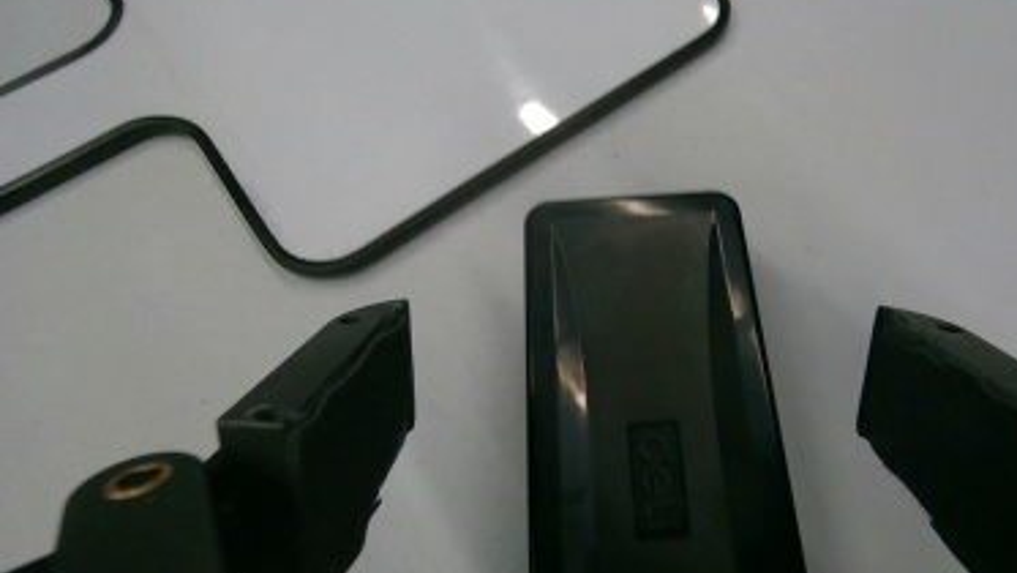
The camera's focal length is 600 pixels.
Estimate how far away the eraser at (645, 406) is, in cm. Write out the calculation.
Real size ≈ 4.8 cm
Opposite edges: (526, 408), (772, 404)
Size in pixels = sqrt((772 - 526)^2 + (408 - 404)^2) = 246 px
Distance from the camera = focal length * real size / size in pixels = 600 * 4.8 / 246 = 11.7 cm
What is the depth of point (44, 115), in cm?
18.1
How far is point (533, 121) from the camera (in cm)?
17.3
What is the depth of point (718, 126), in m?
0.175
